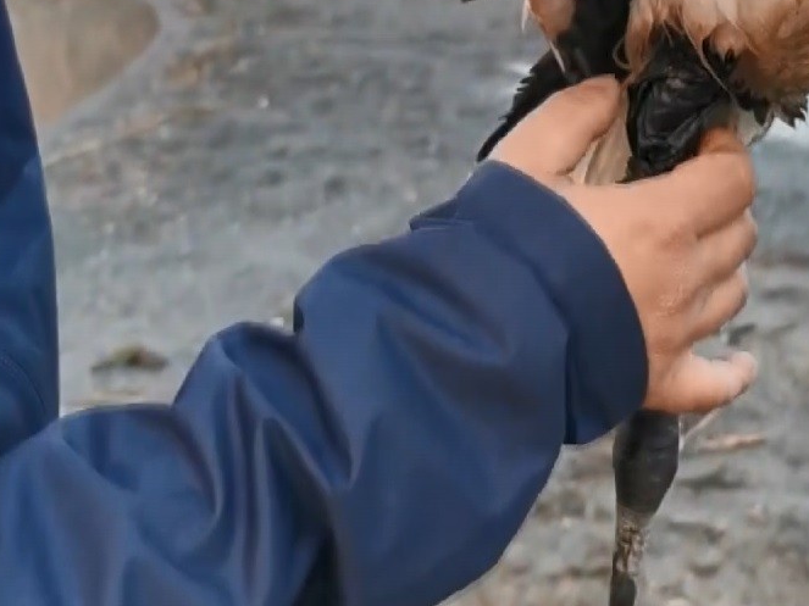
Report the depth value at the surface at (509,216). (Unit: cm)
The surface at (509,216) sits about 96.8 cm away.

Find the depth of the jacket cuff. (Unit: cm)
96.2 cm from the camera.

Which is farther from the spot the photo was taken from, the surface at (216,446) or the surface at (559,139)?
The farther one is the surface at (559,139).

Does the surface at (226,440) fall at a range of less than 220 cm from the camera?
yes

How far from the surface at (559,139) is the jacket cuff at (569,289) (cm)?
It's about 12.7 cm.

